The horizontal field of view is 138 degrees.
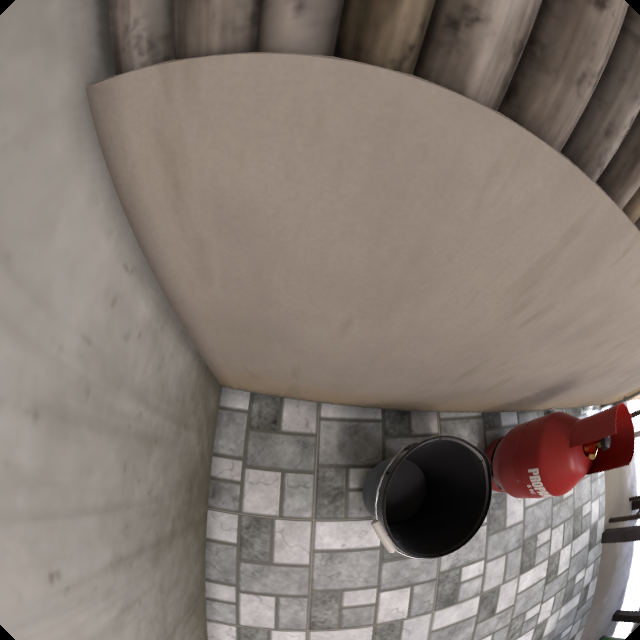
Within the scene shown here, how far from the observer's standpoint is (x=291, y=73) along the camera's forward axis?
11.4 centimetres

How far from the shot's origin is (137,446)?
267 millimetres

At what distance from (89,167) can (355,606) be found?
1.042 metres

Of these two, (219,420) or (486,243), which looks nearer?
(486,243)

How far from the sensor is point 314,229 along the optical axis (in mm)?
228

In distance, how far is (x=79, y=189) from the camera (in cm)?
13.7

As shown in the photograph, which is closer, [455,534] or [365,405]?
[455,534]

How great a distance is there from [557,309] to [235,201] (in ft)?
1.394

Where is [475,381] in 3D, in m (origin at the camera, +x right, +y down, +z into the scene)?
(0.354, 0.140, 0.524)

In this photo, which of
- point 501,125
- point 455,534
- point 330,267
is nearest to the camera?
point 501,125

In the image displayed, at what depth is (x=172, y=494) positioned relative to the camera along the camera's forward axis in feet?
1.168

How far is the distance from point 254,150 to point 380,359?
0.380m

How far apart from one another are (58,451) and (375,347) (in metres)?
0.429

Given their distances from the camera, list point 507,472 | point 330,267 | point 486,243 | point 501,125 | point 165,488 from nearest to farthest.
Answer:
point 501,125, point 486,243, point 330,267, point 165,488, point 507,472

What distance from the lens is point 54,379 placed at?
0.445ft

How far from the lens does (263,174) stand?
18.3cm

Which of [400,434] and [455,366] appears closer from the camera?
[455,366]

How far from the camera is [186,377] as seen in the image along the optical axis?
455mm

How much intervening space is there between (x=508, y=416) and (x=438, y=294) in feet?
2.898

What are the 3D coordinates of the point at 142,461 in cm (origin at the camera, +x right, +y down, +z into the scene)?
(-24.5, 19.6, 27.4)

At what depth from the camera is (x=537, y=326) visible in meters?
0.314

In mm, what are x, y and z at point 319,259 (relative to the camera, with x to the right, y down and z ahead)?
(-1, -60, 261)

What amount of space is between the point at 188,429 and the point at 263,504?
0.325 metres
